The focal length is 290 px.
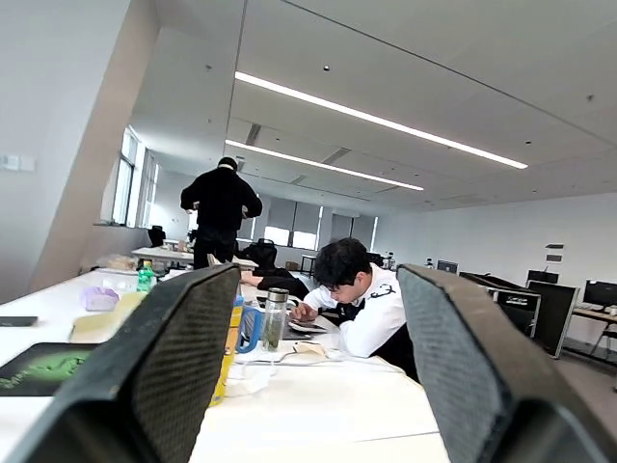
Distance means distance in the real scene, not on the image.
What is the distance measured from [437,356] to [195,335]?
2.34 inches

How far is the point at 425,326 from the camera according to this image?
0.255 ft

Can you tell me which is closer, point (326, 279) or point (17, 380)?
point (17, 380)

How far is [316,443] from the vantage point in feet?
1.620

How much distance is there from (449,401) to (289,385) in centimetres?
68.8

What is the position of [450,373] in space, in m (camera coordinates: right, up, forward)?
(0.030, -0.027, 0.066)

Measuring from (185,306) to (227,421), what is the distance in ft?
1.820

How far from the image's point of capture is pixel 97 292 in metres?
1.055

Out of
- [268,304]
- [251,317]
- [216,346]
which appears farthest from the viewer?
[268,304]

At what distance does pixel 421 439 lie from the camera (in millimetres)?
547

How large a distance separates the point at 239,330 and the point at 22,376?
1.413 feet

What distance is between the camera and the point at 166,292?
7.0cm

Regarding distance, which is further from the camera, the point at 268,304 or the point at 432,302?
the point at 268,304

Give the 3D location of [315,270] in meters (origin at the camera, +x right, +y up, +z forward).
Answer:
(0.003, -0.067, 1.090)

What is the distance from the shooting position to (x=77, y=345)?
73.9cm

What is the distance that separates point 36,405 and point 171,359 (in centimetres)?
65.6

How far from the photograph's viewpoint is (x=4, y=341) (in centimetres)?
69.6

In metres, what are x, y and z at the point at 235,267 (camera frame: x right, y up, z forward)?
(-0.026, -0.005, 0.096)

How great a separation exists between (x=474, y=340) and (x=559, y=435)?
1.8 cm

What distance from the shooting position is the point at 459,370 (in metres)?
0.062

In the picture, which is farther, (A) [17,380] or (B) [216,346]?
(A) [17,380]

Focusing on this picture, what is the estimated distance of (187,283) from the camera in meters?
0.073

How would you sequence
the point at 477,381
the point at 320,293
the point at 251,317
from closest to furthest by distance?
the point at 477,381 → the point at 251,317 → the point at 320,293
